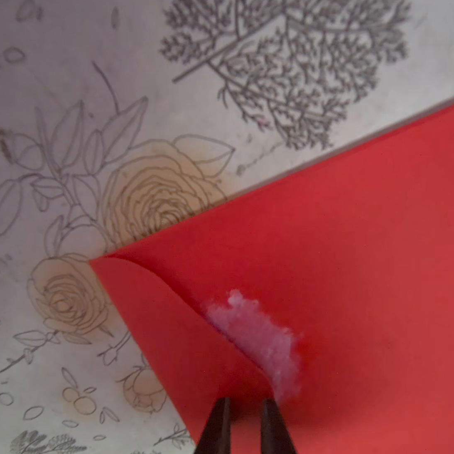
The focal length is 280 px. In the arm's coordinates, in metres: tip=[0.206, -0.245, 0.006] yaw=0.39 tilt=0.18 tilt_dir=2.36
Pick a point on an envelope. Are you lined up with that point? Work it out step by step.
Envelope: pixel (381, 273)
Spot straight below the gripper: (252, 408)
Gap right in the picture ≈ 0.036 m
Gap up in the picture ≈ 0.048 m
Picture right, in the arm's axes = (cos(yaw), sin(yaw)) = (cos(0.39), sin(0.39)) = (0.925, 0.380)
Picture up, in the arm's axes = (-sin(yaw), cos(yaw)) = (-0.380, 0.925)
Move = gap right × picture right + gap up × picture up = 0.036 × (0.925, 0.380) + 0.048 × (-0.380, 0.925) = (0.015, 0.058) m
Goal = tip + move = (0.206, -0.245) + (0.015, 0.058) = (0.221, -0.187) m
Distance to move = √(0.015² + 0.058²) = 0.060 m
Lined up (within 0.02 m)? 0.060 ≥ 0.02, so no
